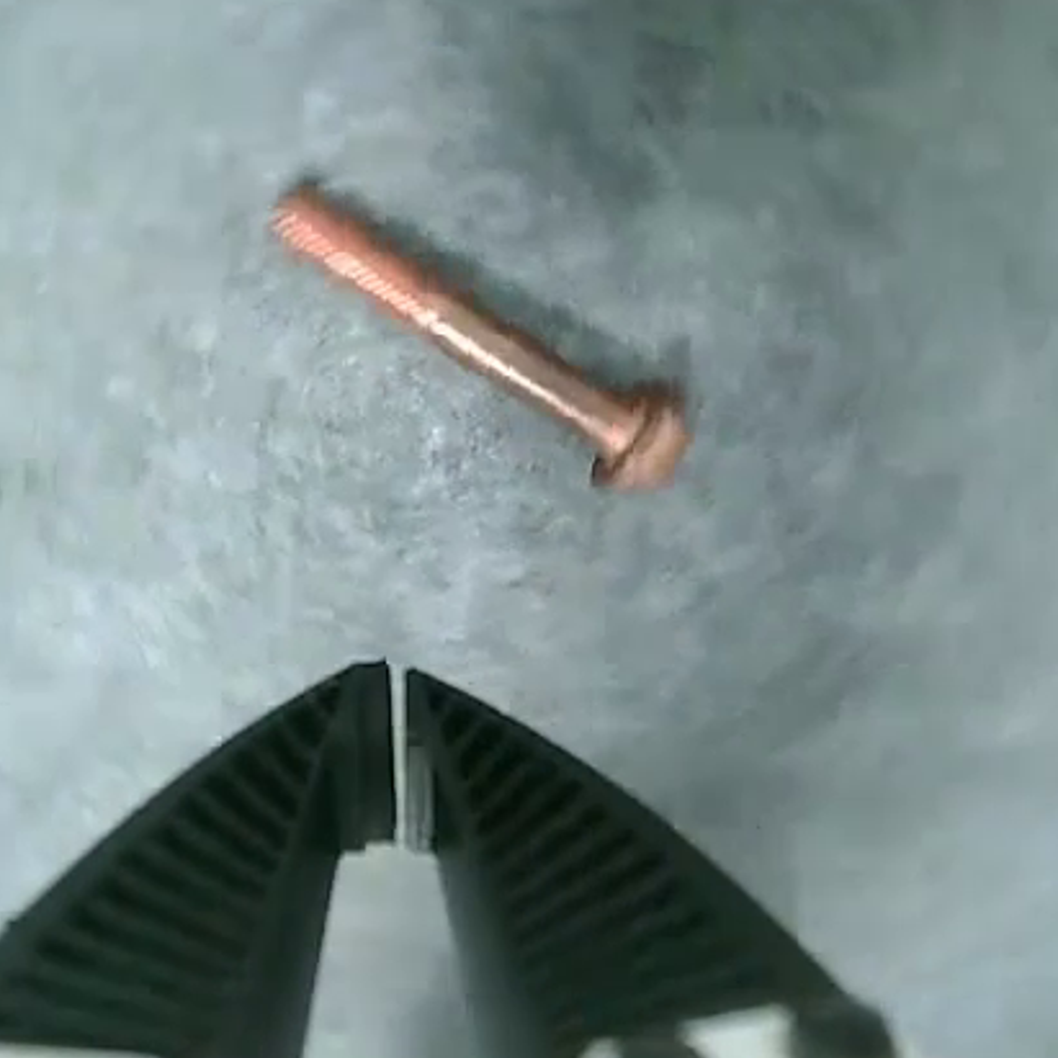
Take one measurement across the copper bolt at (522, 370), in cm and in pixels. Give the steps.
Physical span ≈ 7.7 cm
Edges: (273, 231), (677, 457)
Apparent span = √((677 - 273)² + (457 - 231)²) = 463 px
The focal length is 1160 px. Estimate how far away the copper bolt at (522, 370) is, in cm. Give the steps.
Distance from the camera = focal length × physical span / apparent span = 1160 × 7.7 / 463 = 19.3 cm
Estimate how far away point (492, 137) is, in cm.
18.0
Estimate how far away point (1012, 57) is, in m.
0.177
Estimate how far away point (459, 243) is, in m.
0.187
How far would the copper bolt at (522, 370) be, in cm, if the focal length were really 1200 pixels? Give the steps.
Distance from the camera = focal length × physical span / apparent span = 1200 × 7.7 / 463 = 20.0 cm
